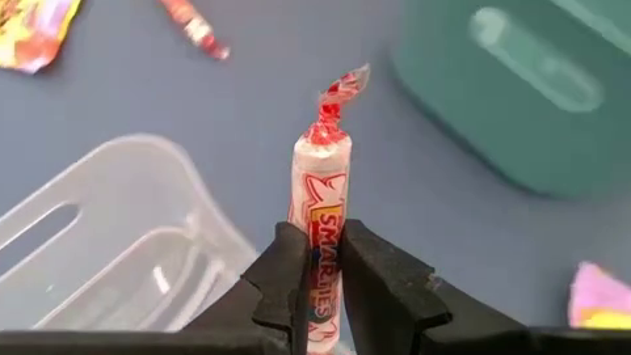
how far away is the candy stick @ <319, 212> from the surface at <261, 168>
approx 14.8 cm
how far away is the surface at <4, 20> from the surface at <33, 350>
approx 28.4 cm
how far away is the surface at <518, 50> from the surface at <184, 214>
approx 17.6 cm
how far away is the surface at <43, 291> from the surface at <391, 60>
approx 24.3 cm
